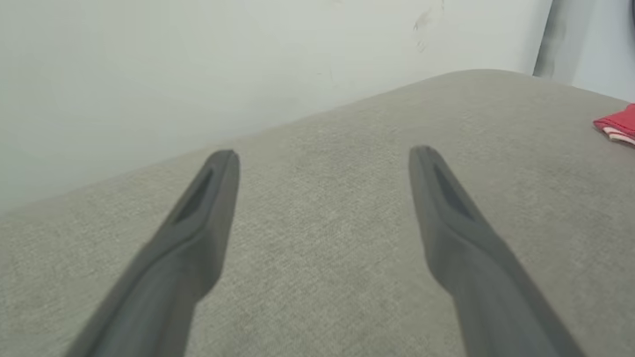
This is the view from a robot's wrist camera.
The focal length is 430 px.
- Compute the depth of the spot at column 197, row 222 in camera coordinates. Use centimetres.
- That's 8.0 cm.
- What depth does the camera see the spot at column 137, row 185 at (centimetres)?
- Close to 29.2 cm.
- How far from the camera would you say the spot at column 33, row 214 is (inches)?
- 10.7 in from the camera.
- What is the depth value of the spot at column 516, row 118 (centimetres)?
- Roughly 38.4 cm from the viewpoint.
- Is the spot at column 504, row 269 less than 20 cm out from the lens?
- yes
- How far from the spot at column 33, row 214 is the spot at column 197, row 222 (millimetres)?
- I'd say 245 mm.
